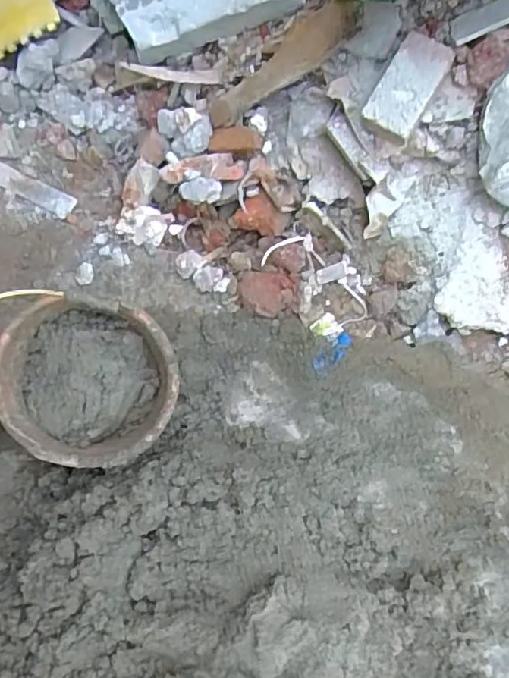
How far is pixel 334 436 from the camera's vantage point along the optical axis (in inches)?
41.59

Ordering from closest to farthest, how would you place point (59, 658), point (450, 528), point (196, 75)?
1. point (59, 658)
2. point (450, 528)
3. point (196, 75)

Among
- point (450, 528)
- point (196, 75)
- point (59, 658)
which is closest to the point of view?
point (59, 658)

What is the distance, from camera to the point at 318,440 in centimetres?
106.0

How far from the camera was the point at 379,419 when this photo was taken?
3.437 feet

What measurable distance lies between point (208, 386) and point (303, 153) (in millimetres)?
447

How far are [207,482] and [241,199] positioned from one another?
511 millimetres

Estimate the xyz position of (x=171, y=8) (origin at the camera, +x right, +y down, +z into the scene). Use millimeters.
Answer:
(-142, -570, 1021)

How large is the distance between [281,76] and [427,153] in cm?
28.2

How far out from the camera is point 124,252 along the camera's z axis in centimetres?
113.6

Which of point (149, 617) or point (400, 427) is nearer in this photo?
point (149, 617)

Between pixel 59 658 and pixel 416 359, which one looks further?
pixel 416 359

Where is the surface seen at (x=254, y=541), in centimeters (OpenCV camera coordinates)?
(0.0, 33.2, 94.9)

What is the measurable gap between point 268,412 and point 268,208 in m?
0.37

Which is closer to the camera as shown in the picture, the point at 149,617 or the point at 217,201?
the point at 149,617

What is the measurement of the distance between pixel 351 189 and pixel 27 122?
659 millimetres

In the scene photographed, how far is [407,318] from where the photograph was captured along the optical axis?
1.04 m

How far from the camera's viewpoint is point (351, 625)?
2.873 ft

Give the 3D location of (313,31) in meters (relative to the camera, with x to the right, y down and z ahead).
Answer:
(0.097, -0.501, 0.958)

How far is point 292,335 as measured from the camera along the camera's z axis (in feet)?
3.57

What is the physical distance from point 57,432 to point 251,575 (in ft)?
1.27

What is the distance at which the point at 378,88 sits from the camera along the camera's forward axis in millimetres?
896

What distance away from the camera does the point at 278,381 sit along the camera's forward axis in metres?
1.09
